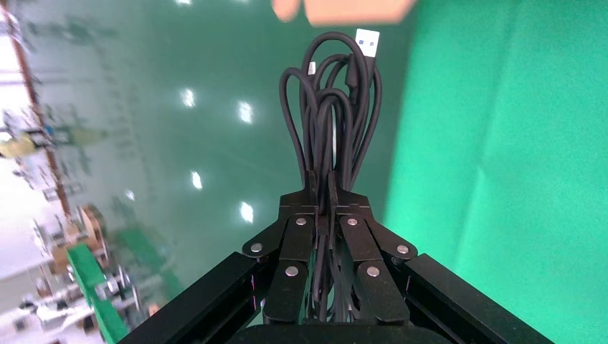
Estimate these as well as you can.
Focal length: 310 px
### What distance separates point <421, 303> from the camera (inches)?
3.9 inches

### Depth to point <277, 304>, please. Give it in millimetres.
82 millimetres

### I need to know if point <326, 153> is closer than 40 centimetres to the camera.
yes

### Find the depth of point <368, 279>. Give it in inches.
3.6 inches

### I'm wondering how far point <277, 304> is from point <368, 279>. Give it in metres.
0.028 metres

